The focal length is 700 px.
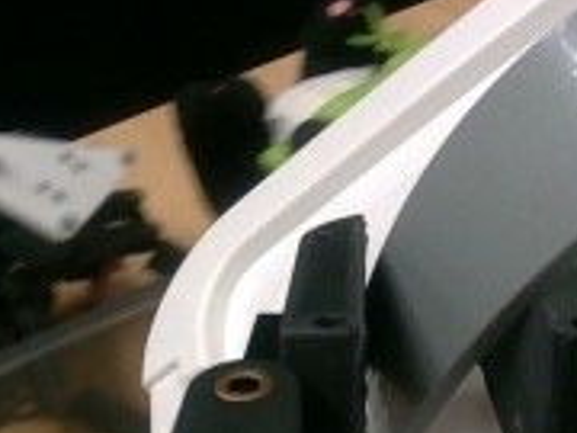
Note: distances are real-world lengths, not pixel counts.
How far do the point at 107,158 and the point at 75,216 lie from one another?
0.035 metres

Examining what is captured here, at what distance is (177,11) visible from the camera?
3.659 feet

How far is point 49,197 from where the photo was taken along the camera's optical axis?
29.7 cm

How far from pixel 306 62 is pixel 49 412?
0.232 meters

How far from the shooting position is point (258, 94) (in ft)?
1.110

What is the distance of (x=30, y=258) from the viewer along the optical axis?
1.078 ft

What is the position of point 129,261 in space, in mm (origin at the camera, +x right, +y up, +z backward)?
(-88, -26, -402)

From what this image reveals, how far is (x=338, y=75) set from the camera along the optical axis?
1.251ft

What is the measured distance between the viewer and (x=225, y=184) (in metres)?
0.345

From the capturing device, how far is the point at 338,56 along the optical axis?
15.47 inches

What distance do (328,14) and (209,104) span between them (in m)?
0.106

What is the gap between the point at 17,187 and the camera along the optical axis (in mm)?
292

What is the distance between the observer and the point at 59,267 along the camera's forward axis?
345mm

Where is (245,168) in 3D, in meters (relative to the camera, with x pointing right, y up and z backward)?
(-0.019, 0.023, -0.339)

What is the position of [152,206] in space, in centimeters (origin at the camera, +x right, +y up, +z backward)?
(-9.2, 0.6, -49.5)
